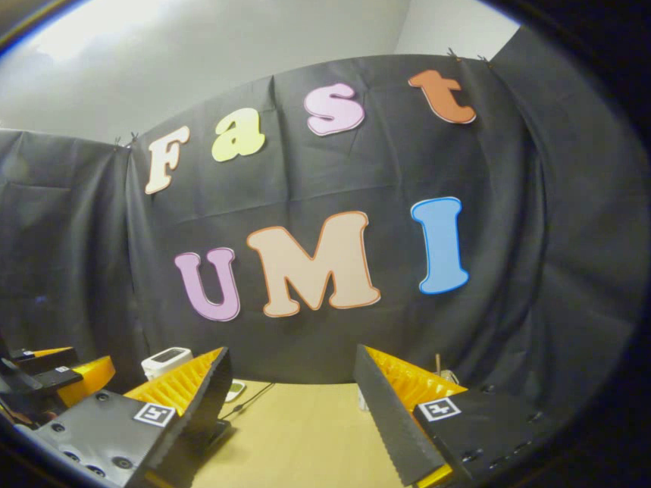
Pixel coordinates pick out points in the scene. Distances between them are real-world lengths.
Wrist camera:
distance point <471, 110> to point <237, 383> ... 1.422 meters
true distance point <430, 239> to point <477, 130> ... 0.469 meters
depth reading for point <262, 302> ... 0.751 meters
